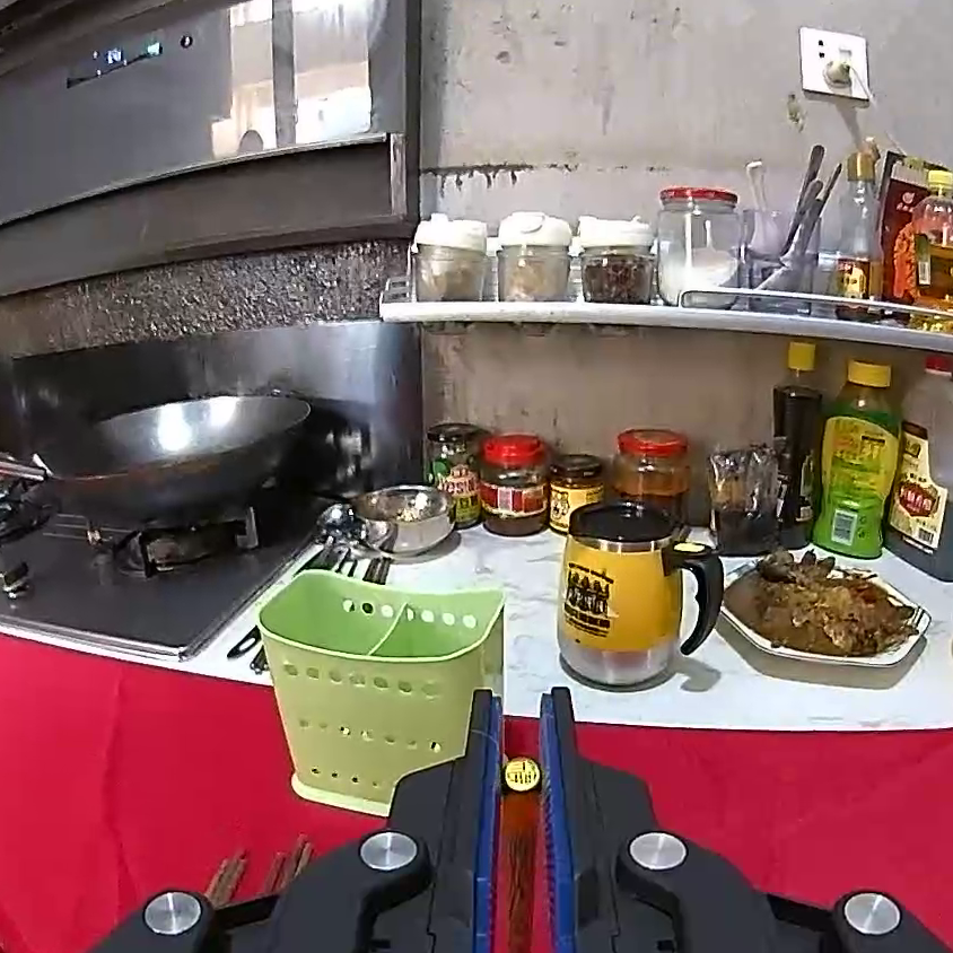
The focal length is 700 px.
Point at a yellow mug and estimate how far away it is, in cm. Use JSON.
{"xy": [618, 589], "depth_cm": 52.1}
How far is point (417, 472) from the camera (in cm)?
93.3
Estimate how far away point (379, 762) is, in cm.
40.7
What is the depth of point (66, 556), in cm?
78.0
